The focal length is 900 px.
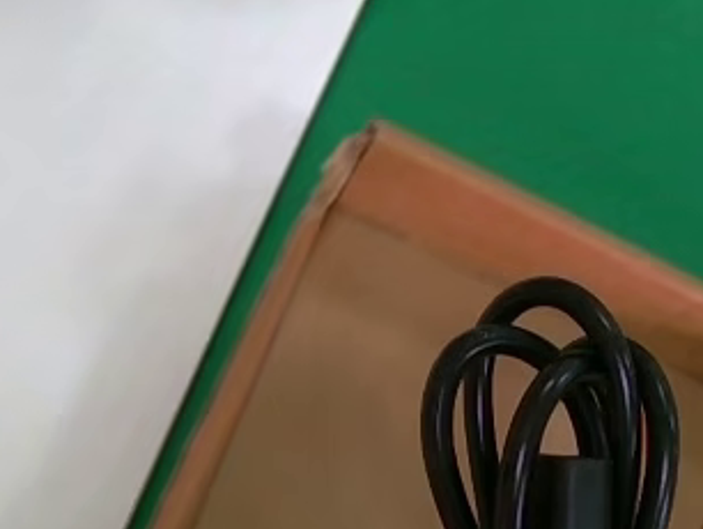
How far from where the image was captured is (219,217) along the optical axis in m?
0.301

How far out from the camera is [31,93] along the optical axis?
11.69 inches

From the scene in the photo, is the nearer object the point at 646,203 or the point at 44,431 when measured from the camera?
the point at 44,431

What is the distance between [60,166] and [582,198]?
0.179 metres

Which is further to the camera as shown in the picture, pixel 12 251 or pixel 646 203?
pixel 646 203

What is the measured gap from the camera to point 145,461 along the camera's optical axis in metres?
0.273

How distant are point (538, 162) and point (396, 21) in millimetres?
72

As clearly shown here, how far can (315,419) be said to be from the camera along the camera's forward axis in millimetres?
288

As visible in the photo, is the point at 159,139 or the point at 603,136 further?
the point at 603,136

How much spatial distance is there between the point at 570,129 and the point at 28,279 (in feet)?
0.646

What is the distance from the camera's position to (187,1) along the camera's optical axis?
32.0cm

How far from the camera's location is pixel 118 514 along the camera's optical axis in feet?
0.876

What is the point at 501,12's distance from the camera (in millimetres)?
354

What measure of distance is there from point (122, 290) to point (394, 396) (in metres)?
0.089

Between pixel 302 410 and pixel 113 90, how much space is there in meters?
0.115

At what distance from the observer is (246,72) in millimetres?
318

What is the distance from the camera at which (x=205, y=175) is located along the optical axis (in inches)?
11.95

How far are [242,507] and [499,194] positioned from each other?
0.123 metres

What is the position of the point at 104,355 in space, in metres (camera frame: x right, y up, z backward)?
(-0.072, -0.028, -0.280)

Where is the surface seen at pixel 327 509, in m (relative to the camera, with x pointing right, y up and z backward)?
(-0.008, -0.077, -0.281)

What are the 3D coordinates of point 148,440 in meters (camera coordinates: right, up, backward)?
(-0.059, -0.052, -0.275)
